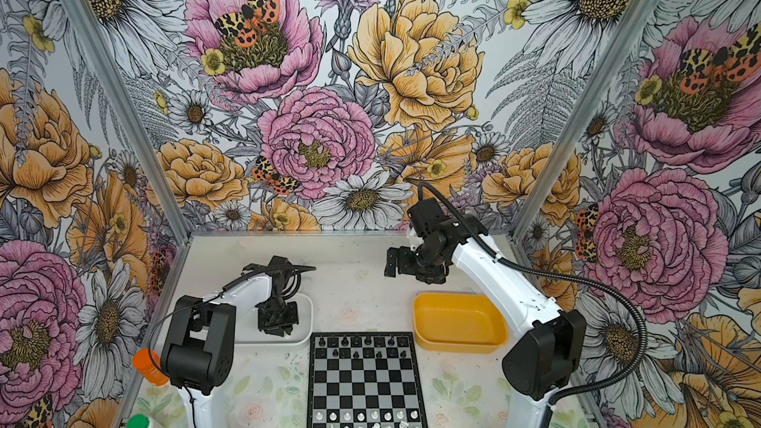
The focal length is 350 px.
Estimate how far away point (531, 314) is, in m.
0.505
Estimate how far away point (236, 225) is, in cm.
127.2
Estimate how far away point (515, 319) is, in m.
0.527
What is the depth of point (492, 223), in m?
1.279
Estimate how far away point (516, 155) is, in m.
1.062
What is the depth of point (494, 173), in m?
1.109
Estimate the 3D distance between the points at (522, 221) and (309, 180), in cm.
75.4
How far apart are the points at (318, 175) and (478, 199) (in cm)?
55.1
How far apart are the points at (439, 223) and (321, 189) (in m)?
0.601
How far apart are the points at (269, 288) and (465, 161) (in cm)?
74.0
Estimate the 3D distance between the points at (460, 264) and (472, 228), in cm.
6.6
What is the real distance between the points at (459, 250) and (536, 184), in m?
0.727
